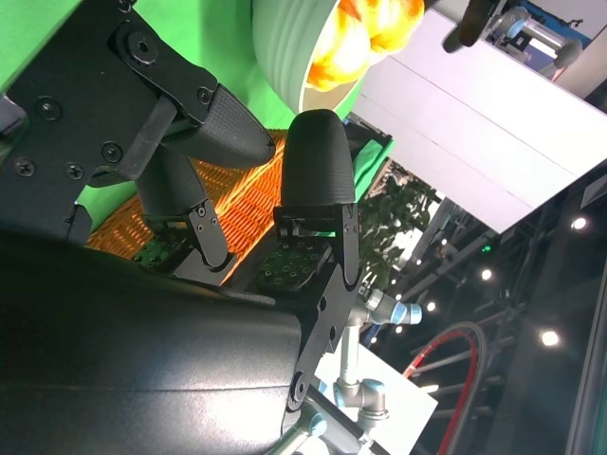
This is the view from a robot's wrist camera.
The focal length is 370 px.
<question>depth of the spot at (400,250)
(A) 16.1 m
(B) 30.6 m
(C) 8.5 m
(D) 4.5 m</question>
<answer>(D)</answer>
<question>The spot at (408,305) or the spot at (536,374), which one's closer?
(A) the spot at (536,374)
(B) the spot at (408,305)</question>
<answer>(B)</answer>
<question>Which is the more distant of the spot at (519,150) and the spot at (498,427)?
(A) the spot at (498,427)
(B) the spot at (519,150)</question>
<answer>(A)</answer>
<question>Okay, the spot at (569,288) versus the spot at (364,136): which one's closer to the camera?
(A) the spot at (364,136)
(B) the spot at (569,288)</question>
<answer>(A)</answer>
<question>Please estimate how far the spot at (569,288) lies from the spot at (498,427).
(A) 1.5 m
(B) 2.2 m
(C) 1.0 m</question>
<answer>(A)</answer>
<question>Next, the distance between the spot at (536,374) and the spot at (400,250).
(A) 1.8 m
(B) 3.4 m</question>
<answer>(A)</answer>
